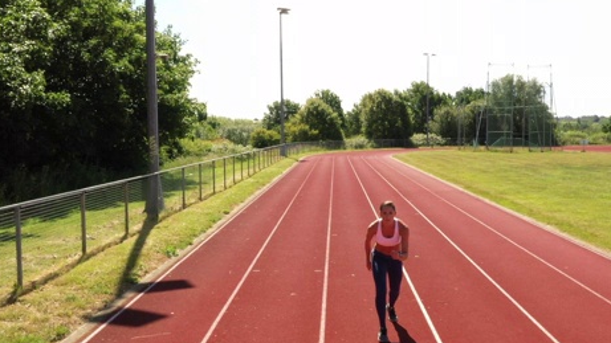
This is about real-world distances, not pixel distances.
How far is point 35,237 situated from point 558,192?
20.4 meters

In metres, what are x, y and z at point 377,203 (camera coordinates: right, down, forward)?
(2.68, 1.19, 20.37)

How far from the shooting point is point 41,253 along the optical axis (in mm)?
10053

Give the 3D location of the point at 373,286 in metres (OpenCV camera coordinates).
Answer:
(1.17, 1.99, 9.39)

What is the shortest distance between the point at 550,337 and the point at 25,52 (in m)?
21.2

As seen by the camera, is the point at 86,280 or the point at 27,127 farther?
the point at 27,127

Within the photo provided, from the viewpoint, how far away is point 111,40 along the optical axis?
29489 mm

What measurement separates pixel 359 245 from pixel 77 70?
2069 centimetres

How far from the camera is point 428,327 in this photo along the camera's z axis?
7449mm

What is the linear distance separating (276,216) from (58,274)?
8.17m

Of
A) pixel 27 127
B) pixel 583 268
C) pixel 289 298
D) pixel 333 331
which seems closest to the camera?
pixel 333 331

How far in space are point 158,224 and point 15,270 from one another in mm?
5922

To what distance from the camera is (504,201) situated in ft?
65.5

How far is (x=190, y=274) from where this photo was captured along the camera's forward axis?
10416 millimetres

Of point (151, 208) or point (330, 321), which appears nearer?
point (330, 321)

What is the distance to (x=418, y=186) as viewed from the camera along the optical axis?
26340mm

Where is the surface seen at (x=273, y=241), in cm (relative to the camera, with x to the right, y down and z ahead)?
(-76, 170, 1329)

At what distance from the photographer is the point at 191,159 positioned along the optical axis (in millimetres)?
41066

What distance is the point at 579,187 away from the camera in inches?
984

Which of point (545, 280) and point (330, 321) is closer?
point (330, 321)

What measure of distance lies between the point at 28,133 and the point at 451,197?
17705 millimetres

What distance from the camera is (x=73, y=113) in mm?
26286

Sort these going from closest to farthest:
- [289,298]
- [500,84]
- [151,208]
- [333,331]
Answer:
1. [333,331]
2. [289,298]
3. [151,208]
4. [500,84]
